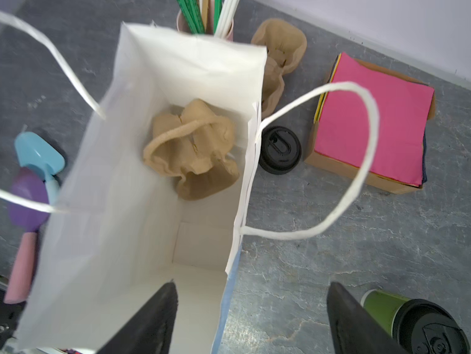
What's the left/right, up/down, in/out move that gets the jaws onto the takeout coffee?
Right 21.0 cm, then down 19.3 cm, then forward 9.3 cm.
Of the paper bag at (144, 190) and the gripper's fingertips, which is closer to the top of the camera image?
The paper bag at (144, 190).
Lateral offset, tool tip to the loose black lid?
Right 5.7 cm.
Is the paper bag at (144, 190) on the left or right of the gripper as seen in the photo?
Left.
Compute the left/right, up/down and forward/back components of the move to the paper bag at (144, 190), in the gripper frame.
Left 12.2 cm, then down 3.4 cm, then forward 14.7 cm.
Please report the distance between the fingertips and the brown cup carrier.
~22.2 cm.
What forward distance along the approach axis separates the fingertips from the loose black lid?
~31.2 cm.
